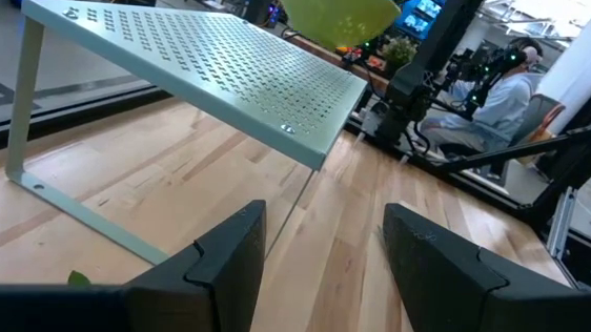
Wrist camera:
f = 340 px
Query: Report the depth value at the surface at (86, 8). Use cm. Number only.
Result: 26.8
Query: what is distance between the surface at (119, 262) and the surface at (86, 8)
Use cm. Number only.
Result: 20.2
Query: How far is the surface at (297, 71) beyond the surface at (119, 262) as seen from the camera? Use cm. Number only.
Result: 9.8
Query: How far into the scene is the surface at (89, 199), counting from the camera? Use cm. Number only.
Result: 30.4
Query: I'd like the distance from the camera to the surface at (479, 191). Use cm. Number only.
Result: 75.8
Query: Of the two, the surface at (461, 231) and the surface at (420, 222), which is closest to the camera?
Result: surface at (420, 222)
